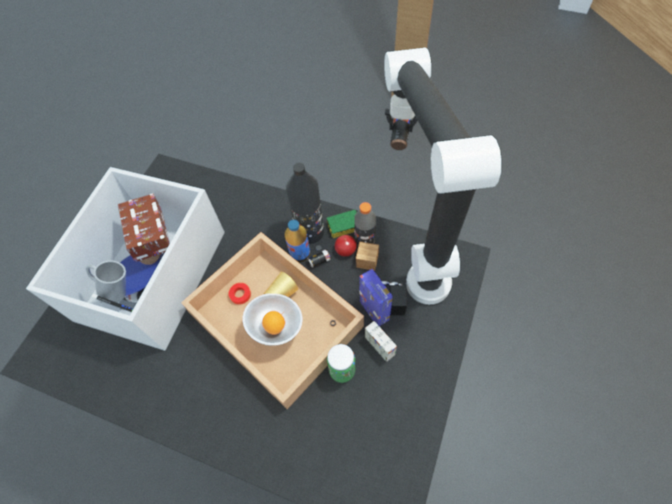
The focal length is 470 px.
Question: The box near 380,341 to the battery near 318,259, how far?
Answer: around 0.32 meters

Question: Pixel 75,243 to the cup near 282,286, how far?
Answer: around 0.57 meters

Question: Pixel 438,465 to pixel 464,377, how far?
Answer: around 0.38 meters

